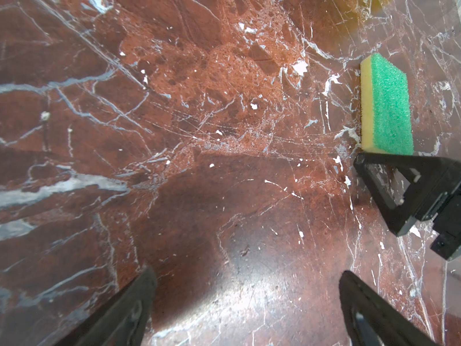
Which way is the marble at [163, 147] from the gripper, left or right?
left
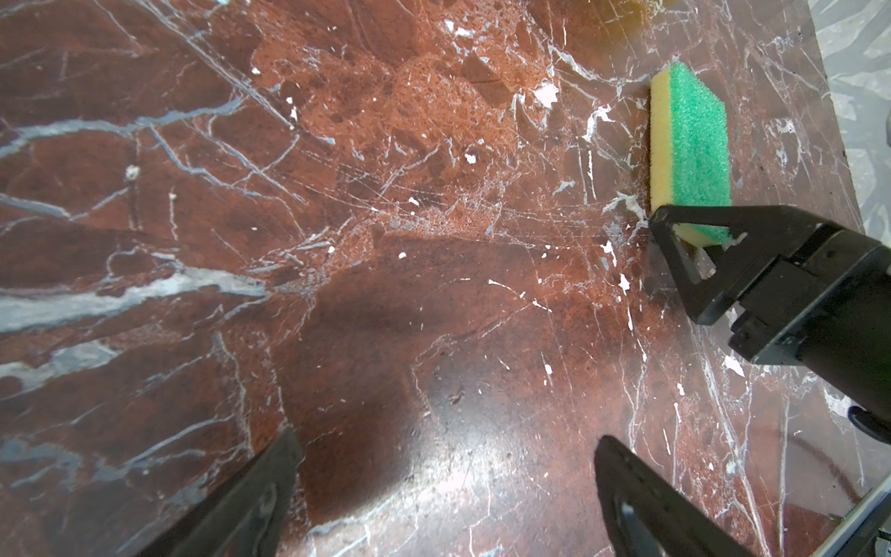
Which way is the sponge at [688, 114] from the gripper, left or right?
right
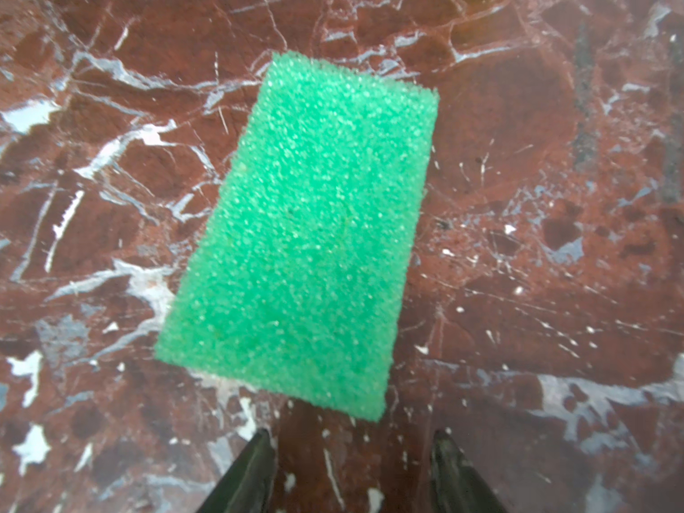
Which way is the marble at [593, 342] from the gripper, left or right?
right
